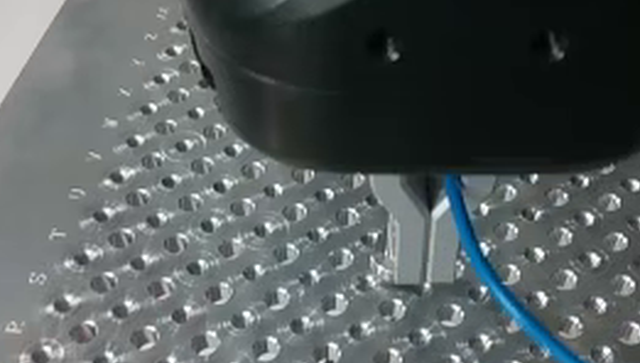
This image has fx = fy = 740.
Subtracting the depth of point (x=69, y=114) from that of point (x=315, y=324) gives -7.3 centimetres.
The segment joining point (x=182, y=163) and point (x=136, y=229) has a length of 3.6 centimetres.
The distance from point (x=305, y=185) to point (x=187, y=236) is 4.9 centimetres.
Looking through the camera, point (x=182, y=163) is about 30.1 centimetres away.
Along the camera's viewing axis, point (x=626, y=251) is 26.6 centimetres out.
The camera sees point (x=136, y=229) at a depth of 27.9 centimetres.
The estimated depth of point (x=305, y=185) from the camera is 29.3 centimetres.
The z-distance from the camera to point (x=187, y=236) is 27.6 centimetres.
